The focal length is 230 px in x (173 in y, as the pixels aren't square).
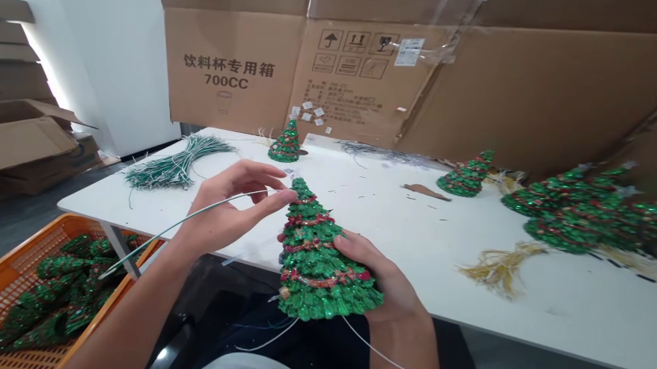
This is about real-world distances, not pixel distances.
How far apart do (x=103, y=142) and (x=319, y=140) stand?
173.7 centimetres

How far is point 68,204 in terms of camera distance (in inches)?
14.02

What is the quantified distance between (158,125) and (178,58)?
1212mm

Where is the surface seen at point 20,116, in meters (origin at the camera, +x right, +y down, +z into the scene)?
(-1.852, -0.524, 0.962)

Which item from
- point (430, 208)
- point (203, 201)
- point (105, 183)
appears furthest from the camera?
point (430, 208)

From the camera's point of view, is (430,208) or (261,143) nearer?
(430,208)

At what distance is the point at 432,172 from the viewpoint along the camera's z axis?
34.41 inches

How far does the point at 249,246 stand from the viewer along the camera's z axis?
0.395 meters

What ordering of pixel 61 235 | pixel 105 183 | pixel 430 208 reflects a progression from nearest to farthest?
pixel 105 183
pixel 430 208
pixel 61 235

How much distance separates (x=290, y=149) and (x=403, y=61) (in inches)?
17.09

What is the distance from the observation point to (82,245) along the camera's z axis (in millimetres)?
765

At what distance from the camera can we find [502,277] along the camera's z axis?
51.0cm

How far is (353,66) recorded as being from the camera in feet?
2.187

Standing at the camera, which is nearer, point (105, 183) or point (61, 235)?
point (105, 183)

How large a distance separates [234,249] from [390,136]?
2.054 feet

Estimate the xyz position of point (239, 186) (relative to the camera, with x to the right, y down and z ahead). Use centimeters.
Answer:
(-11.3, 0.5, 28.3)

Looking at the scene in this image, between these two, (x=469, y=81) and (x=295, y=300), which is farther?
(x=469, y=81)

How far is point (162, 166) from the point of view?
0.481 m

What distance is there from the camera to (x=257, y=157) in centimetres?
70.4

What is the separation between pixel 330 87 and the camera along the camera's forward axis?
28.00 inches

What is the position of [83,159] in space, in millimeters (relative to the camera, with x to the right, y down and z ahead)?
(-1630, -204, 1220)

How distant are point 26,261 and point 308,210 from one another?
1126 millimetres

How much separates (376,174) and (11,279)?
1.268 metres
